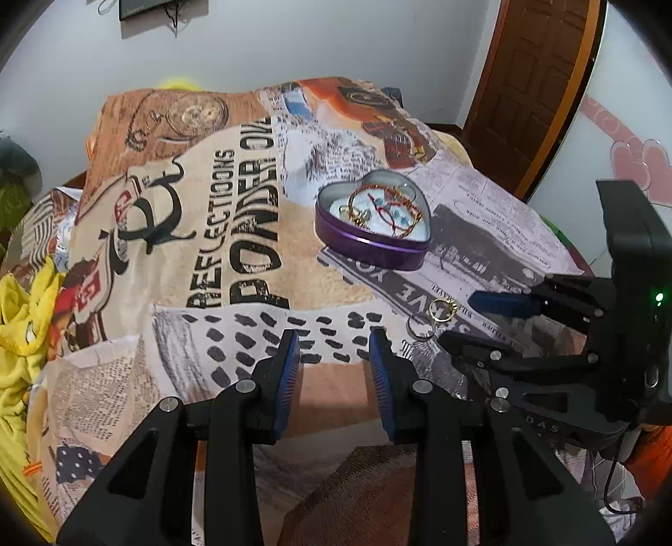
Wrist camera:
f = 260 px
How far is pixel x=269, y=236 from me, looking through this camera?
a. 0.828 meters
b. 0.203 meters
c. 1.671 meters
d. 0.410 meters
b

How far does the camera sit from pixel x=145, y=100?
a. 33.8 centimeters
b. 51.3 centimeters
a

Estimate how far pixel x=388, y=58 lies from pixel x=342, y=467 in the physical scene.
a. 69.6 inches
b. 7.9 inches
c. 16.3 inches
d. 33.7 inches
a

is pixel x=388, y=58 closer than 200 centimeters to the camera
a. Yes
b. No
a

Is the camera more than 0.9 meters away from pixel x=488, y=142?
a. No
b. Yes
b

